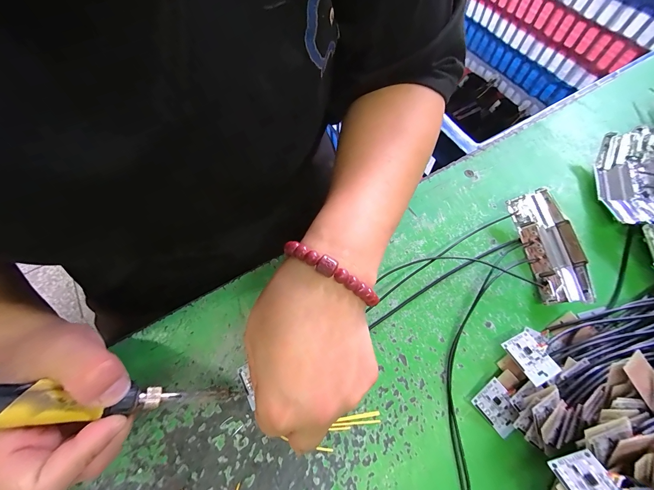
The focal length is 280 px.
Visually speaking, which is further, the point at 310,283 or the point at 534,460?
the point at 534,460

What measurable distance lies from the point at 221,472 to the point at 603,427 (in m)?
0.235

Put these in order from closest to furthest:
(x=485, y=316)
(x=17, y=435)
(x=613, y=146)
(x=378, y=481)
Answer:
(x=17, y=435) → (x=378, y=481) → (x=485, y=316) → (x=613, y=146)

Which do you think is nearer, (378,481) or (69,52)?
(69,52)

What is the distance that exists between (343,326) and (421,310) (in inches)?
4.14

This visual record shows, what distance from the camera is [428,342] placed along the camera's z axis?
8.86 inches

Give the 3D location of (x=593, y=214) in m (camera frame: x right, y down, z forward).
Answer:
(0.256, -0.030, 0.273)

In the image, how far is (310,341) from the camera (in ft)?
0.484

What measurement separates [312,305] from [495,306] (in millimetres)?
171

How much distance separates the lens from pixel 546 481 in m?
0.188

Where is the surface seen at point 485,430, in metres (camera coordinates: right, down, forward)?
(0.111, 0.130, 0.199)

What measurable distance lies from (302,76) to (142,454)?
0.880 feet

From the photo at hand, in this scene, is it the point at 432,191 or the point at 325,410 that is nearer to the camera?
the point at 325,410

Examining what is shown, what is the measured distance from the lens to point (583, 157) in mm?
296

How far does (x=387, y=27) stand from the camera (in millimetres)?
183

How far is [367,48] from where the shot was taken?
0.637ft

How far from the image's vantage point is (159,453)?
197 millimetres

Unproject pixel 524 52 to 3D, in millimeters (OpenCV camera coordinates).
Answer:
(543, -530, 780)

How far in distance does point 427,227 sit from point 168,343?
0.245 metres

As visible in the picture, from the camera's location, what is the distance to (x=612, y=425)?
6.26 inches

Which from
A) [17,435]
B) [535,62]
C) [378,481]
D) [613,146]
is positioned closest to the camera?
[17,435]

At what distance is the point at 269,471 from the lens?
192 millimetres

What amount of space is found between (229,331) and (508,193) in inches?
11.46
